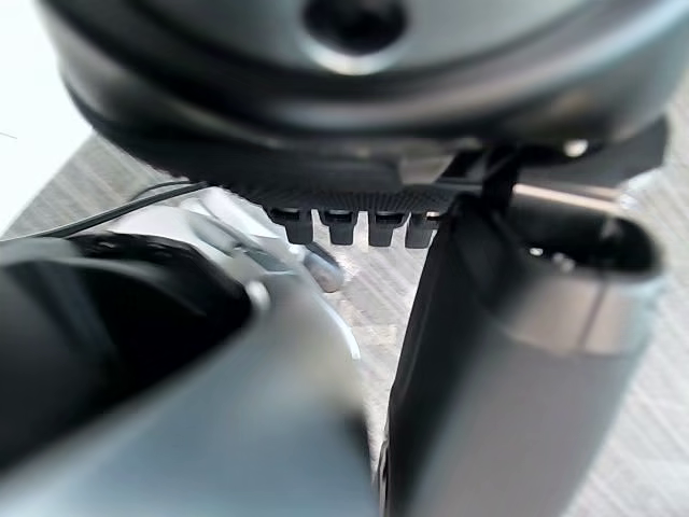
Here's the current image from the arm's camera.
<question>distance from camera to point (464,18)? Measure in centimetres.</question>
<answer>Close to 3.9 cm.</answer>
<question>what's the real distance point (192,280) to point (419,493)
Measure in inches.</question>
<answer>It's about 4.5 in.</answer>
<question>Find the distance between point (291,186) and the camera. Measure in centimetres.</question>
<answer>Roughly 6.3 cm from the viewpoint.</answer>
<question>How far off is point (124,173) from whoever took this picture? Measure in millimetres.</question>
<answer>Roughly 589 mm from the viewpoint.</answer>
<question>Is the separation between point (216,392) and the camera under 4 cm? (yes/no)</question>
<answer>No</answer>
